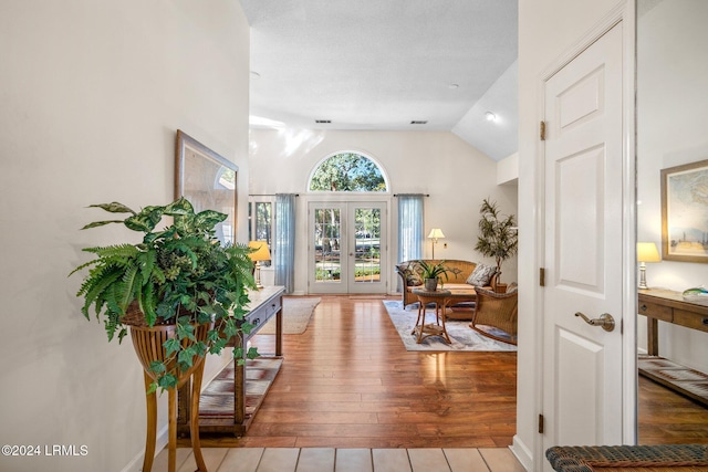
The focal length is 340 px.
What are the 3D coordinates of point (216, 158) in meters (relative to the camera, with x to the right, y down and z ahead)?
(-1.20, -0.67, 2.92)

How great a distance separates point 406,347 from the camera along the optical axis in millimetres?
4004

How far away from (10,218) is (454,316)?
5.15m

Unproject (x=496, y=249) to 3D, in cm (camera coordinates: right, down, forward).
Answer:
(314, 29, 743)

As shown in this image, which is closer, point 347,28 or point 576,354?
point 576,354

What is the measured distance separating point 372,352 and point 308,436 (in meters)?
1.70

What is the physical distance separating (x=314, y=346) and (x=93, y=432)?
2662 mm

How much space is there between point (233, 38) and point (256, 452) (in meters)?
3.59

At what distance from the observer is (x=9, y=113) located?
1.13m

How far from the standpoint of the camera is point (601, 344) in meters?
1.42

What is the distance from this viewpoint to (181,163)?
7.64 feet

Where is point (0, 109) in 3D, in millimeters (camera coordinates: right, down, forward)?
(-1154, -412, 1097)

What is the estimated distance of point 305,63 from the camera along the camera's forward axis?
4645mm

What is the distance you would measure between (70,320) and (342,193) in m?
6.43

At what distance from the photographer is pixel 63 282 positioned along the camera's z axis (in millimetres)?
1341

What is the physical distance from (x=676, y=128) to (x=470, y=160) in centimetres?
698

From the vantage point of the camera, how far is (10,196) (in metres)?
1.14

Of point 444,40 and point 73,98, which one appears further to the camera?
point 444,40

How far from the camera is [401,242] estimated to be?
758cm

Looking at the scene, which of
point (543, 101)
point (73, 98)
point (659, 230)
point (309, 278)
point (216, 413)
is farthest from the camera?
point (309, 278)

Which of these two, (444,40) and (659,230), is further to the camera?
(444,40)

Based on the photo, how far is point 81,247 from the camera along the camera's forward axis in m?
1.43

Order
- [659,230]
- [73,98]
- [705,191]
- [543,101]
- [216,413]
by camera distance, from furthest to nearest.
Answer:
[216,413] → [543,101] → [73,98] → [659,230] → [705,191]
